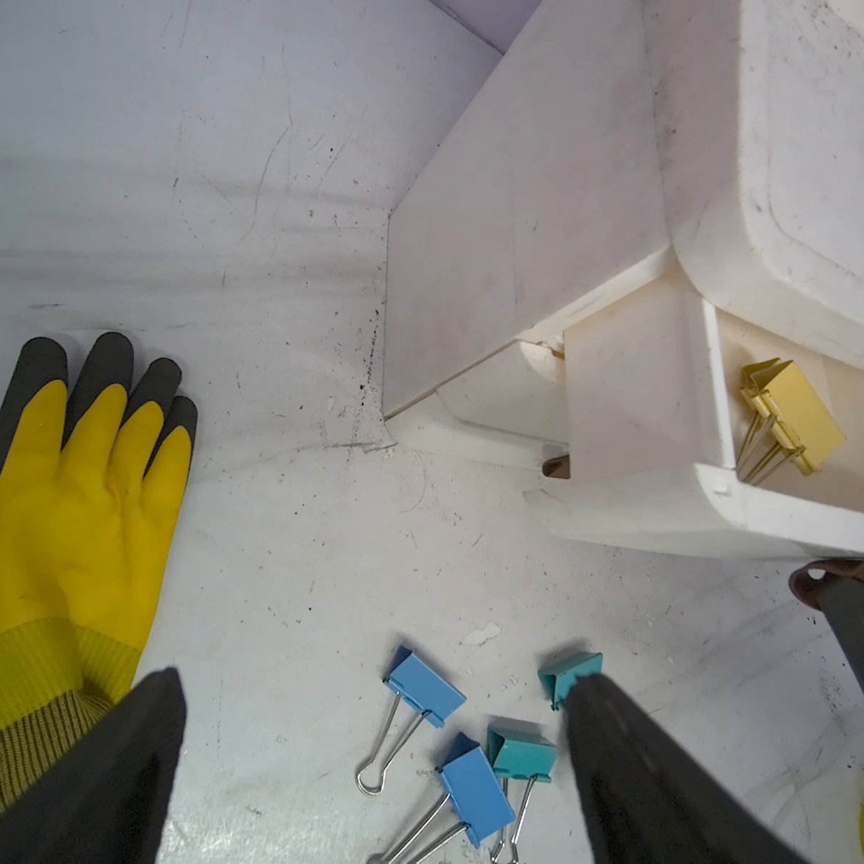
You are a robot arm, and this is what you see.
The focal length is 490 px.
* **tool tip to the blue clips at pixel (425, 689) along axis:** 150mm
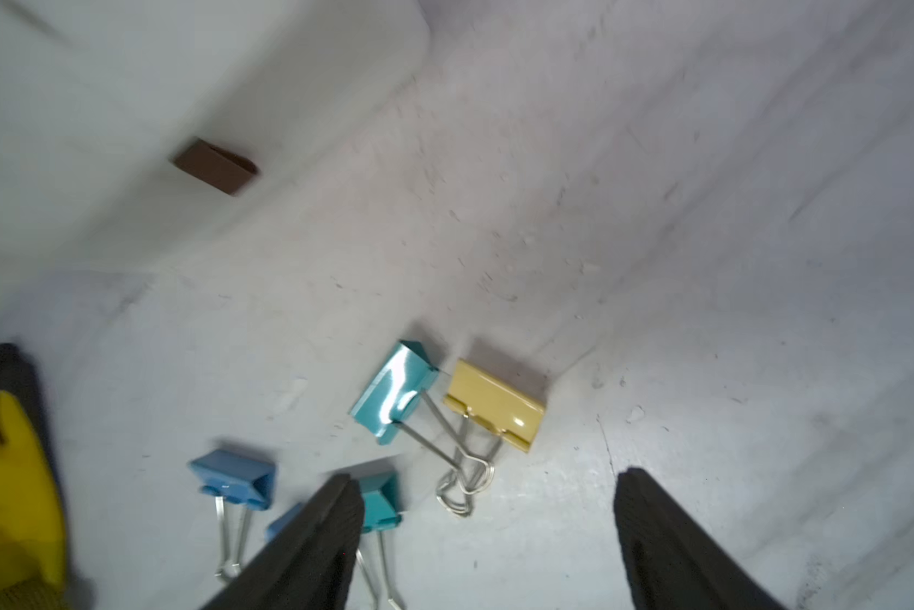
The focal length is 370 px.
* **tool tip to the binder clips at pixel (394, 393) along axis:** 96mm
